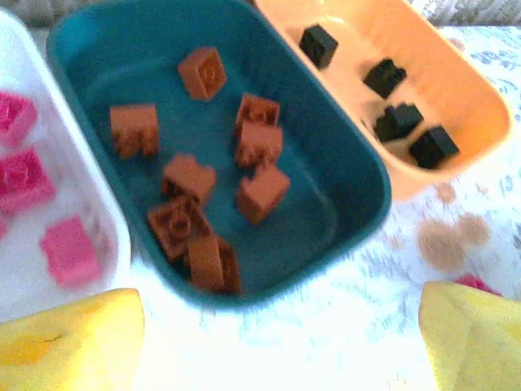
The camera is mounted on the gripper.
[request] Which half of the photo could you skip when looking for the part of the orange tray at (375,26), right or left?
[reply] left
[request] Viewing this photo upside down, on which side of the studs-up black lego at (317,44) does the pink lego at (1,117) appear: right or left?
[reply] right
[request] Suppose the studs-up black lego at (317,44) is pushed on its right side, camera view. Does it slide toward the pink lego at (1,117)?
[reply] yes
